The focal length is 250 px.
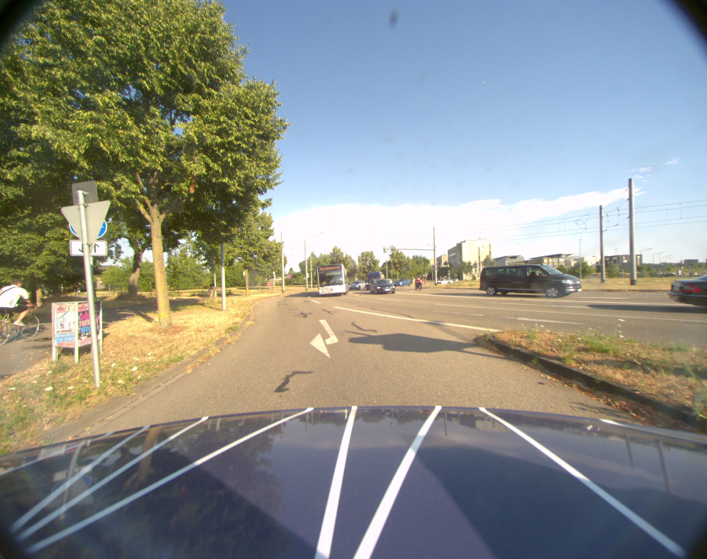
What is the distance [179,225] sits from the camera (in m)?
9.87

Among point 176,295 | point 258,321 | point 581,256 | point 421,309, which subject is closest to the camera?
point 258,321

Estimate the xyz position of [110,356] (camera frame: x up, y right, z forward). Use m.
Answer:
(-1.75, -5.78, 5.87)

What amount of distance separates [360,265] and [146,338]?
55.2m

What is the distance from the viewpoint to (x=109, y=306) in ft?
56.9

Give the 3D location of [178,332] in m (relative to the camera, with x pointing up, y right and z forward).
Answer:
(-1.68, -5.91, 8.30)

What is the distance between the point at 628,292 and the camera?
46.5 ft

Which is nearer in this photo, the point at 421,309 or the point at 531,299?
the point at 421,309

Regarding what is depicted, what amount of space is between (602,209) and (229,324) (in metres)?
38.1

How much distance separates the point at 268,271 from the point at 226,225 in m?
39.7

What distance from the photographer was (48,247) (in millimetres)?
15494

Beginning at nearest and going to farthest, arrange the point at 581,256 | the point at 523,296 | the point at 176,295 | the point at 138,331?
1. the point at 138,331
2. the point at 523,296
3. the point at 176,295
4. the point at 581,256

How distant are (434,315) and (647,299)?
286 inches

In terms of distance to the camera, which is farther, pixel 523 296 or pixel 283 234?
pixel 283 234

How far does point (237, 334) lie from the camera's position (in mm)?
8155

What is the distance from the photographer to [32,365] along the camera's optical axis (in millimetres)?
5474

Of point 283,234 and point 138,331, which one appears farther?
point 283,234

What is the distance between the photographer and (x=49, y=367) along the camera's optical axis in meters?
5.06

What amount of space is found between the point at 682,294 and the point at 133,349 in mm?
16388

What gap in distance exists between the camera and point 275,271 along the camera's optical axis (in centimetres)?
4368

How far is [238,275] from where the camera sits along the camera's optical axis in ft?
224

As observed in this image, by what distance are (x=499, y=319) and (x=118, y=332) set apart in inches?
514

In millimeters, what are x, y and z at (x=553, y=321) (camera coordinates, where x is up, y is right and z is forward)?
(-1239, 6296, 7856)
